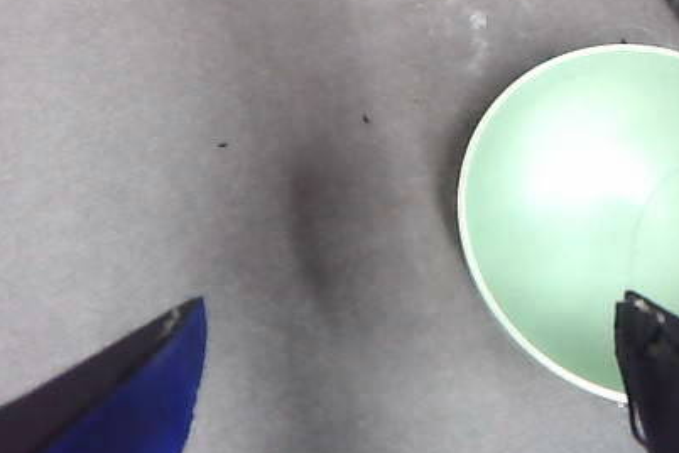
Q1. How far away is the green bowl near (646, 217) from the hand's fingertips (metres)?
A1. 0.270 metres.

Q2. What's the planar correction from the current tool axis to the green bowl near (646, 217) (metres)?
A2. 0.111 metres right, 0.082 metres down.

